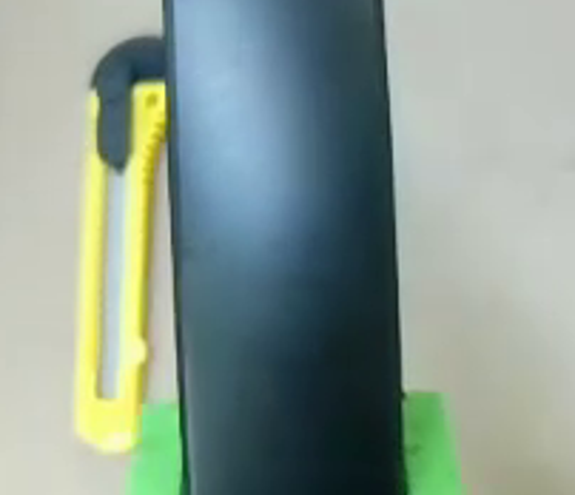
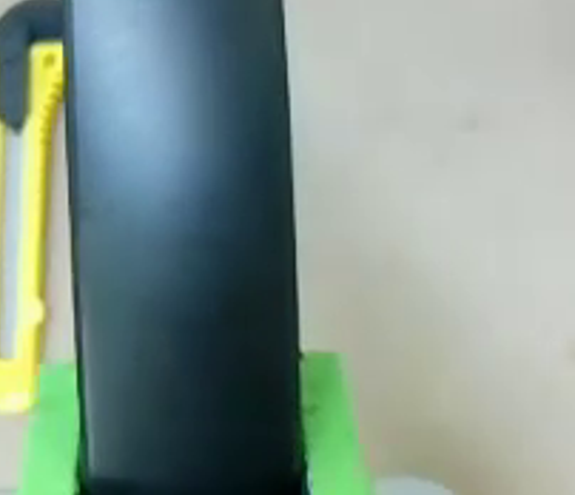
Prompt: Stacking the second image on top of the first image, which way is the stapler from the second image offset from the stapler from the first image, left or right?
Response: left

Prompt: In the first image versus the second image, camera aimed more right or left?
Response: left

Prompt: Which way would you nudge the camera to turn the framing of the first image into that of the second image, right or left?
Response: right

